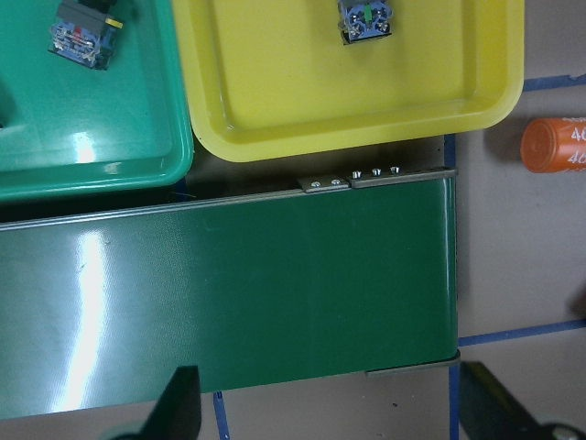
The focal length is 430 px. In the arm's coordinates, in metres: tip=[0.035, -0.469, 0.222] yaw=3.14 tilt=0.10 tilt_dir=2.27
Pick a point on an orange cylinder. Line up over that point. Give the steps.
Orange cylinder: at (554, 141)
Spot straight below the gripper: (297, 259)
Gap right in the picture ≈ 0.206 m
Gap up in the picture ≈ 0.081 m
Picture right, in the arm's axes = (cos(yaw), sin(yaw)) = (cos(3.14), sin(3.14)) = (-1.000, 0.002)
Picture up, in the arm's axes = (-sin(yaw), cos(yaw)) = (-0.002, -1.000)
Move = gap right * picture right + gap up * picture up = 0.206 * (-1.000, 0.002) + 0.081 * (-0.002, -1.000) = (-0.206, -0.081) m
Target = tip + move = (0.035, -0.469) + (-0.206, -0.081) = (-0.171, -0.550) m
Distance to move = sqrt((-0.206)^2 + (-0.081)^2) = 0.221 m
Lined up already (within 0.02 m)? 0.221 >= 0.02, so no
